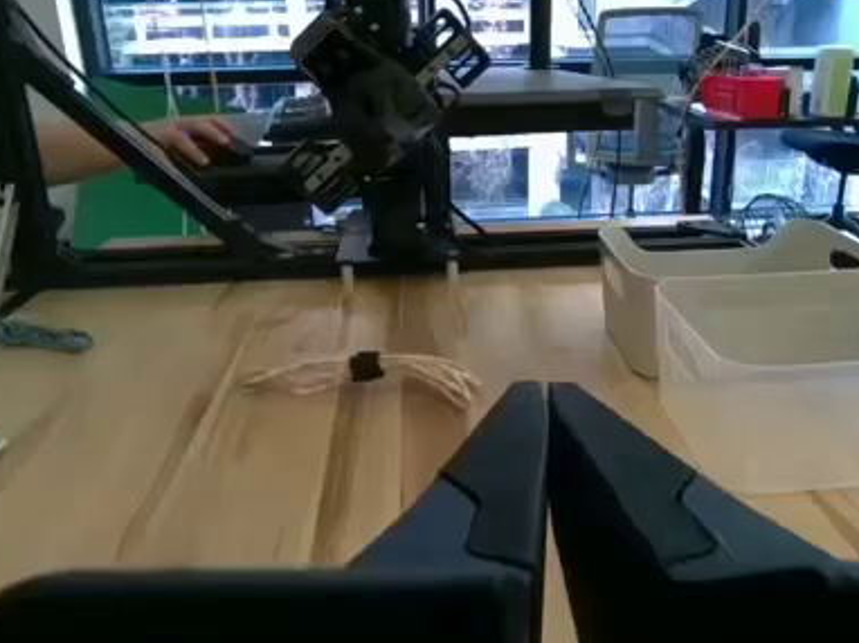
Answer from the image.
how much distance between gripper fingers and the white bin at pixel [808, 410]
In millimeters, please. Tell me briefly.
roughly 319 millimetres

